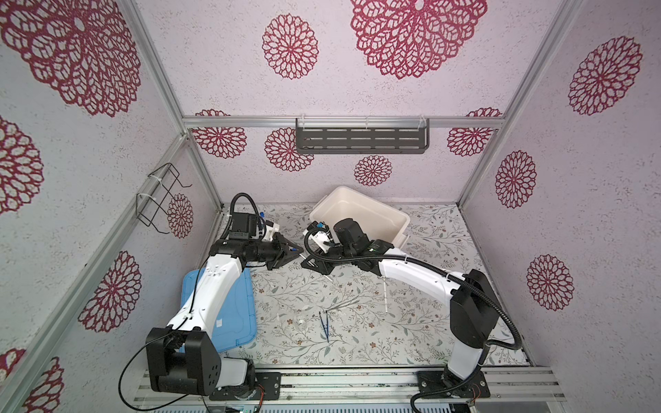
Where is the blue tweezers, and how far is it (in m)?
(325, 326), 0.868 m
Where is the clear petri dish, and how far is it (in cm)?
(301, 322), 87.8 cm
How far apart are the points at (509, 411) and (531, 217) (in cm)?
59.7
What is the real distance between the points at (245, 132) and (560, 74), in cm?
103.6
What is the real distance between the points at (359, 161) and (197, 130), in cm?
66.0
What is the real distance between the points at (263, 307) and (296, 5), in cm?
93.1
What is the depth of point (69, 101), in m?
0.551
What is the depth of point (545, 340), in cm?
81.0
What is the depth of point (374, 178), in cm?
118.4
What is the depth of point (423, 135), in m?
0.951
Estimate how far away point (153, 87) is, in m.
0.828
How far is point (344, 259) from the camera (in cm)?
70.1
